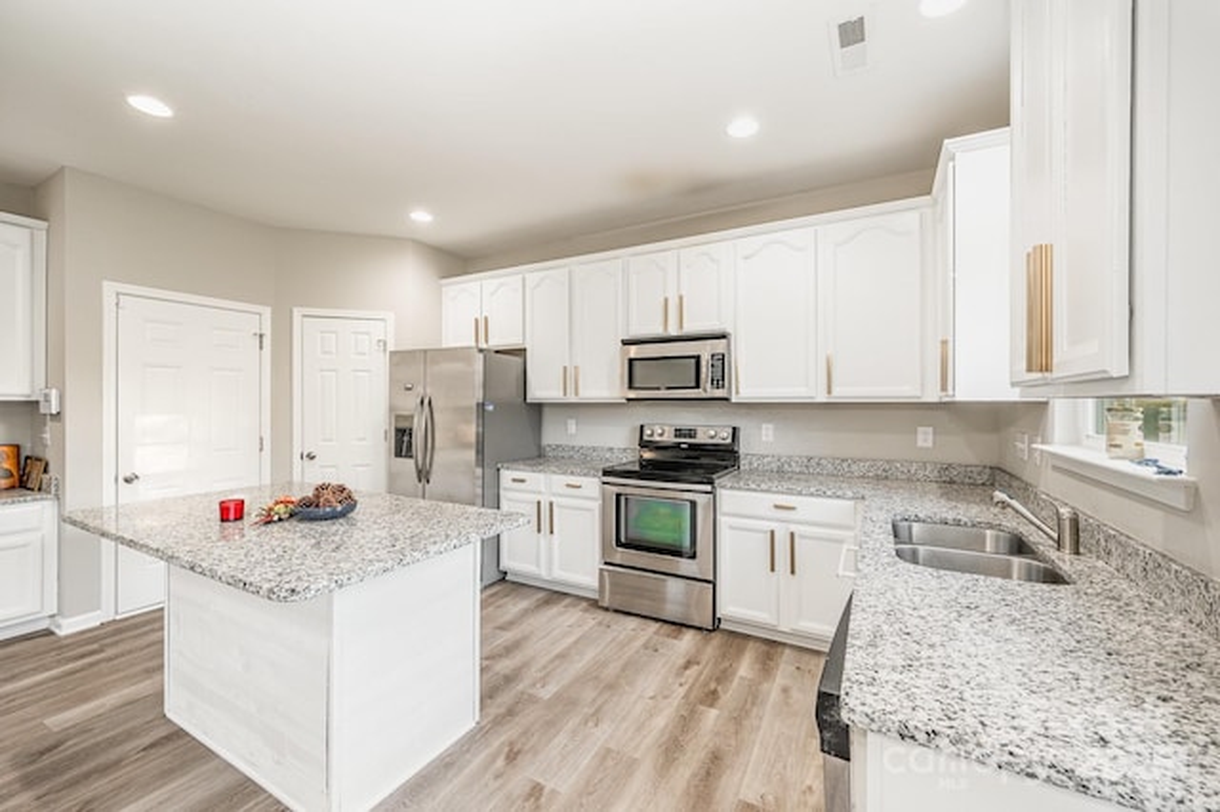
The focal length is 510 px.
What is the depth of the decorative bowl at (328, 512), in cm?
200.0
